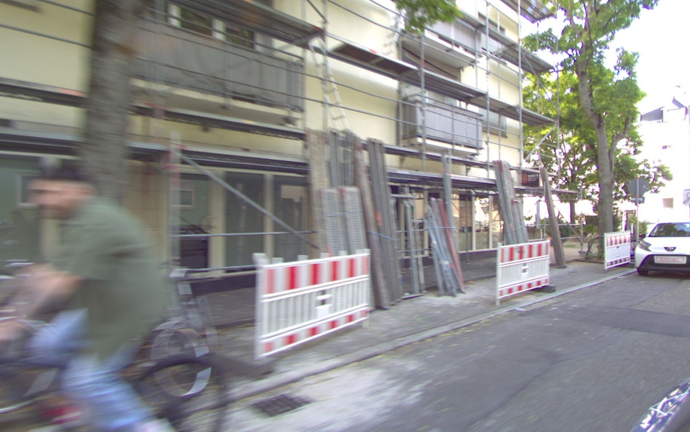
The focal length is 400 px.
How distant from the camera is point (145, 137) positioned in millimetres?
6378

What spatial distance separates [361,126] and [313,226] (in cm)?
430

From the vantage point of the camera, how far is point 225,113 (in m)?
6.47

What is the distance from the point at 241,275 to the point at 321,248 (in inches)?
90.5

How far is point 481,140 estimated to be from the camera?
13655mm

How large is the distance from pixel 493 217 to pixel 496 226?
372 millimetres

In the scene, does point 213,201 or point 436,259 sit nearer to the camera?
point 213,201

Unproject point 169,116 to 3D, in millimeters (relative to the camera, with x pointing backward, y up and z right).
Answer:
(-6547, 1580, -2912)

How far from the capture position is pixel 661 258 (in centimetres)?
1043

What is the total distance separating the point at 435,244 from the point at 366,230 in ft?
6.87

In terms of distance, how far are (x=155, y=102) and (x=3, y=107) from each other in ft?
6.58

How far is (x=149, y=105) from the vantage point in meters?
5.91

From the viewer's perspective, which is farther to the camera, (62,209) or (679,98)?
(679,98)

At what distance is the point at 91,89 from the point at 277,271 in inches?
209

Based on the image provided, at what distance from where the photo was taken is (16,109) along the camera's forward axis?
565 cm

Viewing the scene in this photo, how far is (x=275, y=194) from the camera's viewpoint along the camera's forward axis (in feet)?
28.0

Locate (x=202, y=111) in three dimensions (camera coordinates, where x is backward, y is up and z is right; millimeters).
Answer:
(-7411, 1881, -2673)

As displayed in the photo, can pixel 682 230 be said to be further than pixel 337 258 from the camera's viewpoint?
Yes

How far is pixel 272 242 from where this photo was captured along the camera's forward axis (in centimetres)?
840

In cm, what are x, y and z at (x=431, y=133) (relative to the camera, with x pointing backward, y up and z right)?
(-1065, 212, 232)

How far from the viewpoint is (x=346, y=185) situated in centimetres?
666

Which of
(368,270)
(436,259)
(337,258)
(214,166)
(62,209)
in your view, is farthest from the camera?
(436,259)

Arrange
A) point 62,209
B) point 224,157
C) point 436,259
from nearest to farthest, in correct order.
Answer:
1. point 62,209
2. point 224,157
3. point 436,259
